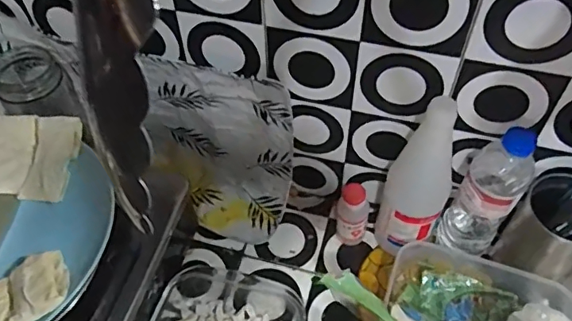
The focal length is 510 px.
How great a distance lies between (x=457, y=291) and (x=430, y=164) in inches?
6.81

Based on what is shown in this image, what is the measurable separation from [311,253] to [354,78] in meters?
0.26

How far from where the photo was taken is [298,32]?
1.727 feet

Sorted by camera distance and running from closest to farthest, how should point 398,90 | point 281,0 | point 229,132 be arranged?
point 281,0 → point 398,90 → point 229,132

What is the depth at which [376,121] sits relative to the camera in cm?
59.8

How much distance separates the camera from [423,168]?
55.7 cm

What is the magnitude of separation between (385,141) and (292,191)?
0.18 m

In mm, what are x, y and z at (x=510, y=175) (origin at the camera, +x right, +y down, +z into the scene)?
(230, 15, 518)

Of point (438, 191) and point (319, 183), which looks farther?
point (319, 183)

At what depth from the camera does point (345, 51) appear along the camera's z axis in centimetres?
52.7

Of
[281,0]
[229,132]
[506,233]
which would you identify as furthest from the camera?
[229,132]

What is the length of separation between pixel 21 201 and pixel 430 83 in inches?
17.82

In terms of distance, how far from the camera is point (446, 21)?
468 mm

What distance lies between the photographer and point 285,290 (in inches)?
24.34

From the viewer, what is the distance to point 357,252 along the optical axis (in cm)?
68.8

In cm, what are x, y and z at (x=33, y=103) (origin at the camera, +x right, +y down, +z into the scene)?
(-31.0, -7.0, 62.2)

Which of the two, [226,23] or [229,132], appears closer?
[226,23]

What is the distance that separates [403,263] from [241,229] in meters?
0.23

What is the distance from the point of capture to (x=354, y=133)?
0.62m

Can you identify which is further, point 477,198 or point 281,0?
point 477,198

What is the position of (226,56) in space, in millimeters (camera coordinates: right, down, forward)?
(-69, -119, 581)

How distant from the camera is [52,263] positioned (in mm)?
479

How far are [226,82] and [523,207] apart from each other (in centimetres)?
36.1
